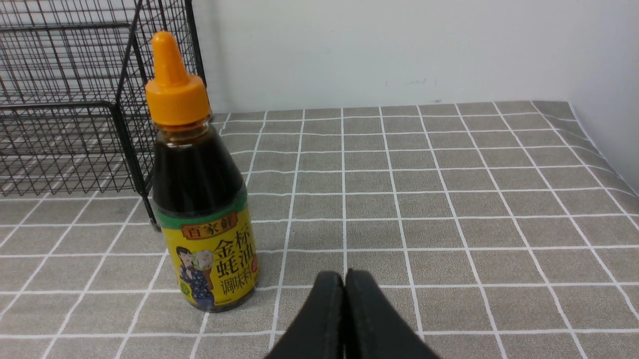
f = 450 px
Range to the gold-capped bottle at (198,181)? About 264 mm.
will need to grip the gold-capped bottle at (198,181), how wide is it About 48 mm.
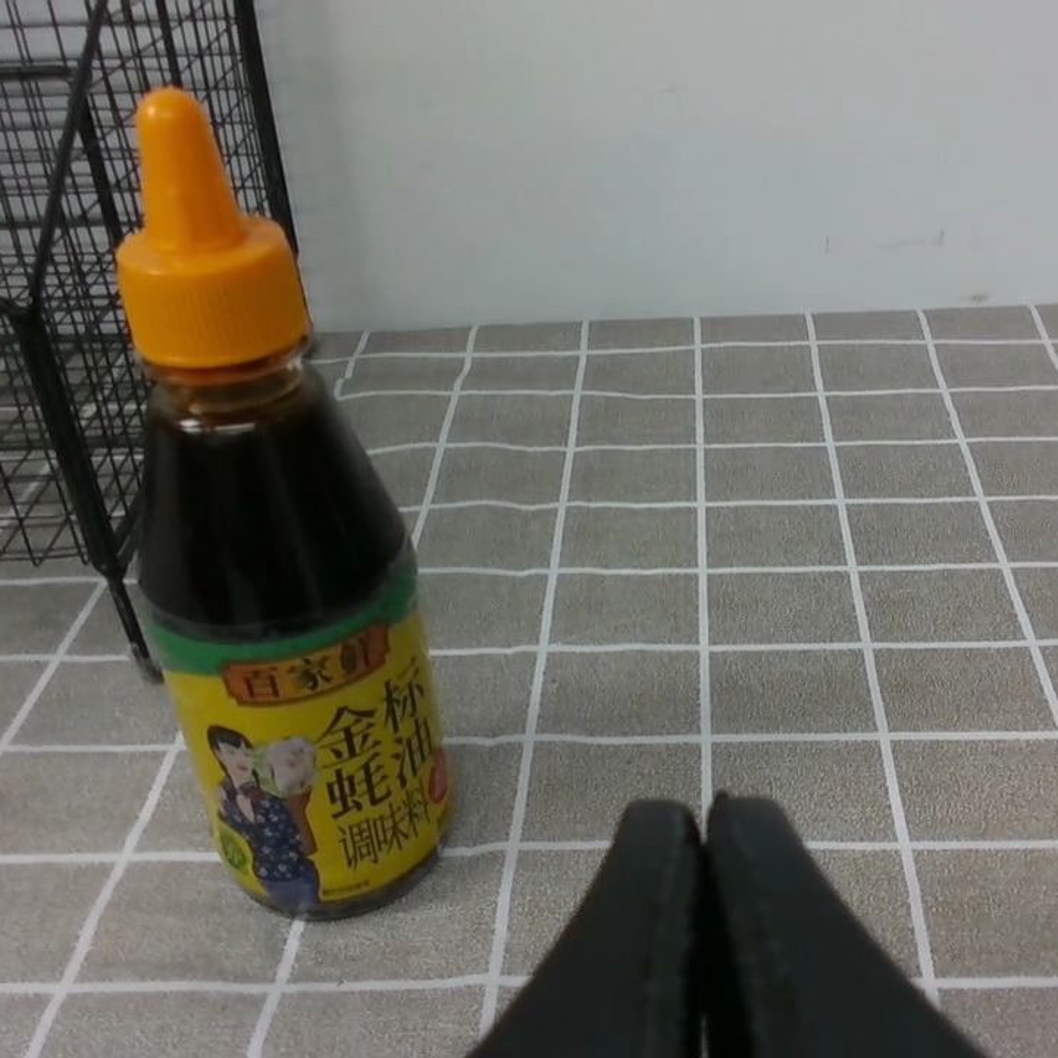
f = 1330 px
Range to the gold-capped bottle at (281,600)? About 267 mm.
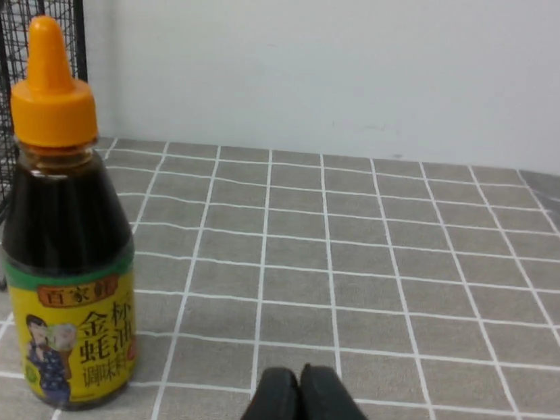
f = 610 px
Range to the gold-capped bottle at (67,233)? About 260 mm.
